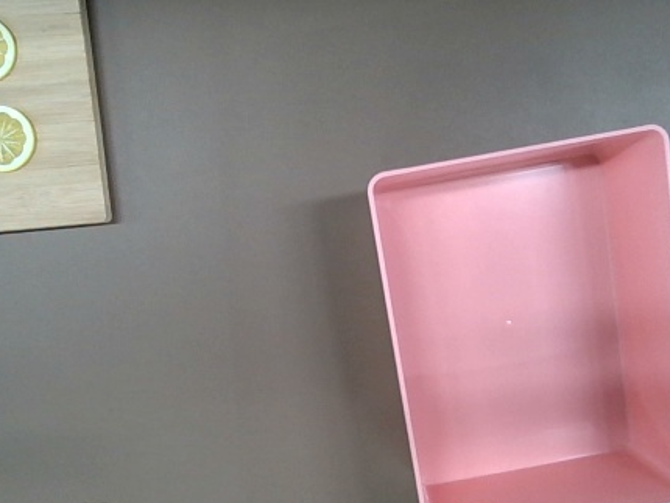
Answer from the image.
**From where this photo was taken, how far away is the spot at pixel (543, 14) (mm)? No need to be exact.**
Roughly 571 millimeters.

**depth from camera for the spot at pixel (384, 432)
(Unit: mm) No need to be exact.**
Roughly 588 millimeters.

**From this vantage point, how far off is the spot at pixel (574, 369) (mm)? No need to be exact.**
Roughly 588 millimeters.

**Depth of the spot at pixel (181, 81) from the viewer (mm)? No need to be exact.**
Roughly 566 millimeters.

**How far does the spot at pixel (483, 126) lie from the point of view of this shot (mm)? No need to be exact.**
Roughly 575 millimeters.

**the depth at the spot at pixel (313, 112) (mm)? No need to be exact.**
Roughly 570 millimeters.

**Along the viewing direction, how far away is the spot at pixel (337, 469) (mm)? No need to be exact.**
Roughly 589 millimeters.

